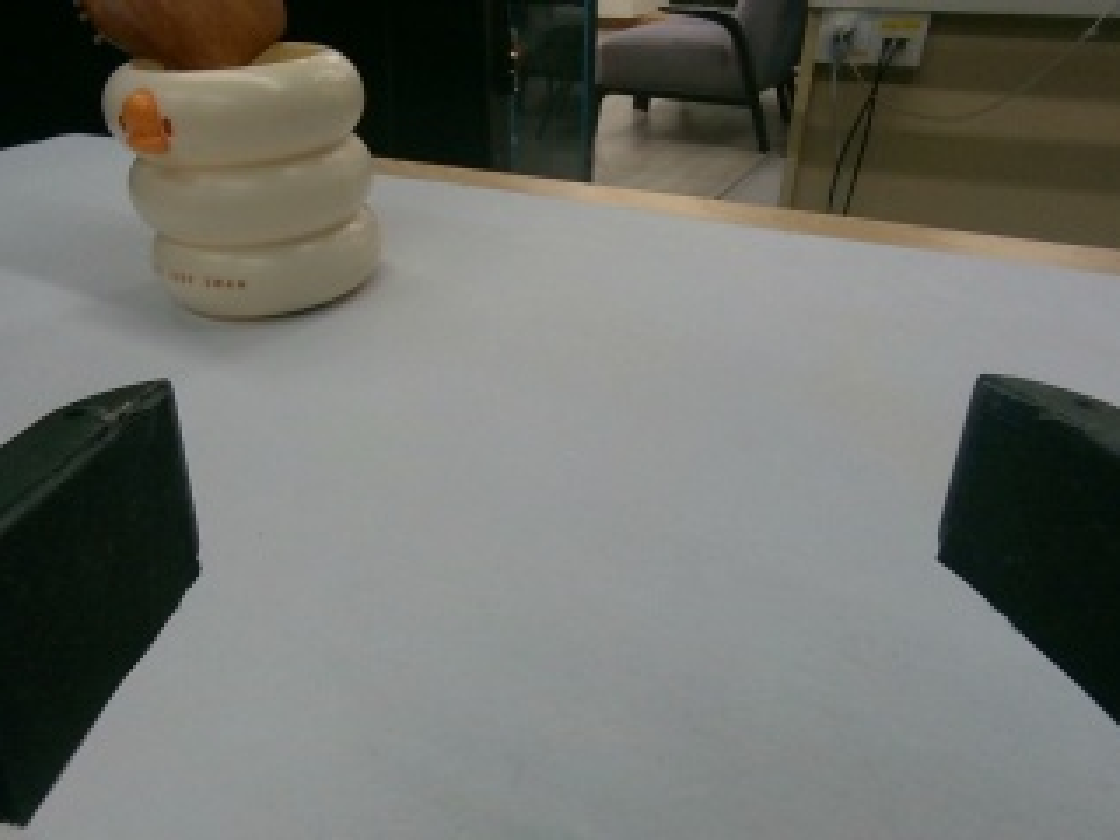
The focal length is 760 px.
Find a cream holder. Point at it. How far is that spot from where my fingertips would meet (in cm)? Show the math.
Where the fingertips would meet: at (573, 464), depth ≈ 11.2 cm
Cream holder: at (250, 180), depth ≈ 29.6 cm
Forward = object depth - fingertip depth = 29.6 - 11.2 = 18.4 cm
Right of the fingertips ≈ -11.1 cm
Down from the fingertips ≈ -10.0 cm
Total distance = √(forward² + right² + down²) = √(18.4² + (-11.1)² + (-10.0)²) = 23.7 cm
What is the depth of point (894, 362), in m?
0.28
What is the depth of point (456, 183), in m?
0.51
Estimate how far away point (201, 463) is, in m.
0.24
